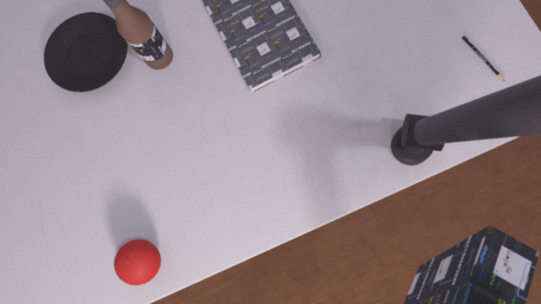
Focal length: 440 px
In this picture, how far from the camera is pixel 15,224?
Around 865 millimeters.
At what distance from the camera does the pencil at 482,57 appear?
Around 843 millimeters.
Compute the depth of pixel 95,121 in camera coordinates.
Around 898 millimeters.
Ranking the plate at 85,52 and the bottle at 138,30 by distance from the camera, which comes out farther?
The plate.
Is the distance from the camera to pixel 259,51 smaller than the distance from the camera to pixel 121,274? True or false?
False.
